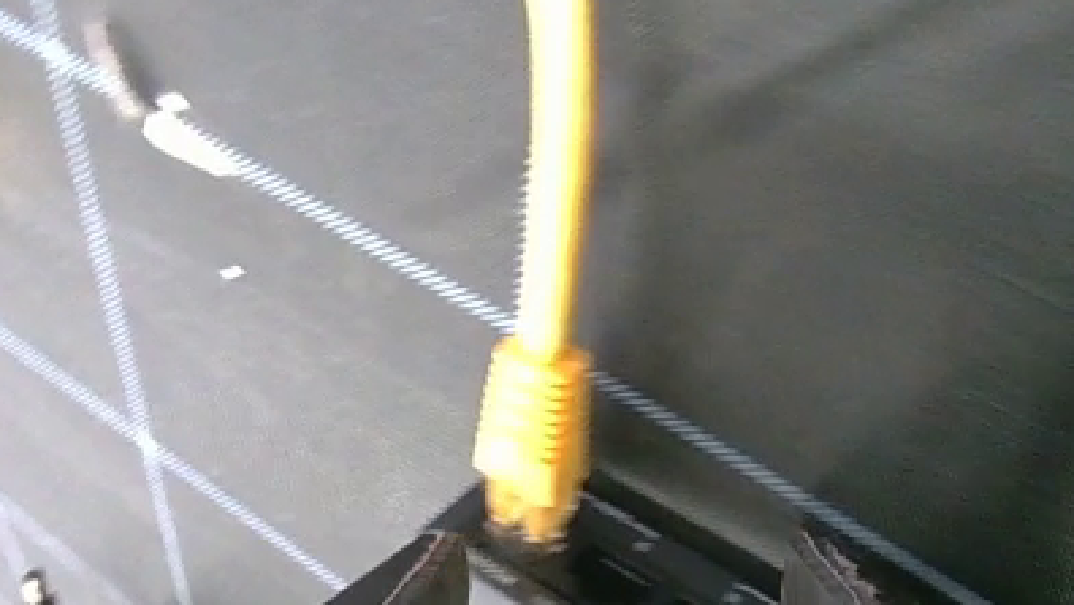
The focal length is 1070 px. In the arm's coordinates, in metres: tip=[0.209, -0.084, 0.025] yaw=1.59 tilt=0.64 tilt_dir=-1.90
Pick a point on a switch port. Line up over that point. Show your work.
Switch port: pixel (527, 546)
Spot straight below the gripper: (683, 497)
Gap right in the image ≈ -0.016 m
Gap up in the image ≈ -0.005 m
Image right, in the arm's axes = (cos(yaw), sin(yaw)) = (cos(1.59), sin(1.59)) = (-0.019, 1.000)
Image up, in the arm's axes = (-sin(yaw), cos(yaw)) = (-1.000, -0.019)
Move = gap right × image right + gap up × image up = -0.016 × (-0.019, 1.000) + (-0.005) × (-1.000, -0.019) = (0.005, -0.016) m
New position = tip + move = (0.209, -0.084) + (0.005, -0.016) = (0.214, -0.100) m
Length of the move = √(0.005² + (-0.016)²) = 0.017 m
Lined up to begin with (within 0.02 m)? 0.017 < 0.02, so yes
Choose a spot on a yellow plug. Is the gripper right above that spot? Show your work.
Yellow plug: pixel (527, 443)
Spot straight below the gripper: (683, 497)
Gap right in the image ≈ -0.014 m
Gap up in the image ≈ 0.016 m
Image right, in the arm's axes = (cos(yaw), sin(yaw)) = (cos(1.59), sin(1.59)) = (-0.019, 1.000)
Image up, in the arm's axes = (-sin(yaw), cos(yaw)) = (-1.000, -0.019)
Move = gap right × image right + gap up × image up = -0.014 × (-0.019, 1.000) + 0.016 × (-1.000, -0.019) = (-0.016, -0.014) m
New position = tip + move = (0.209, -0.084) + (-0.016, -0.014) = (0.193, -0.098) m
Length of the move = √((-0.016)² + (-0.014)²) = 0.021 m
Lined up (within 0.02 m)? 0.021 ≥ 0.02, so no
